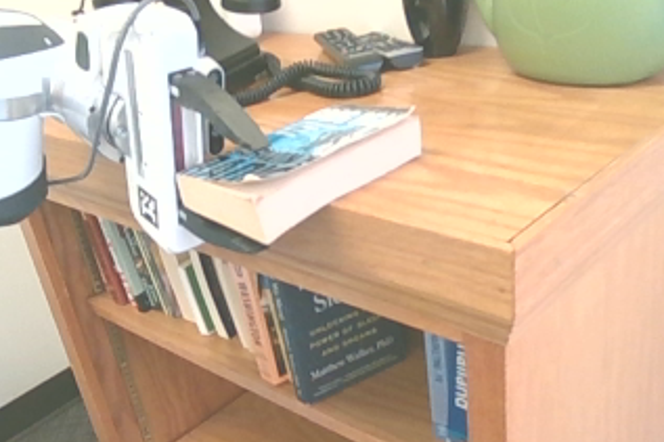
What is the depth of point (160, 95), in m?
0.618
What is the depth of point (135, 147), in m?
0.691
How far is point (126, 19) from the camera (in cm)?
60.3
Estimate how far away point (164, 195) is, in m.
0.679
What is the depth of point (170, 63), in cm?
60.8
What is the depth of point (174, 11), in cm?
60.8
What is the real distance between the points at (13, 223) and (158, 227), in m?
0.135
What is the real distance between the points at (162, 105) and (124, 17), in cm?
6.7
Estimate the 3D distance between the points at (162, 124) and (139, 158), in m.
0.068
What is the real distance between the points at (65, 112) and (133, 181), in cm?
7.9
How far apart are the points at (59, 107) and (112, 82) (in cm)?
7.8
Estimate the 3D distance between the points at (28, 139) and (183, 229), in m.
0.154
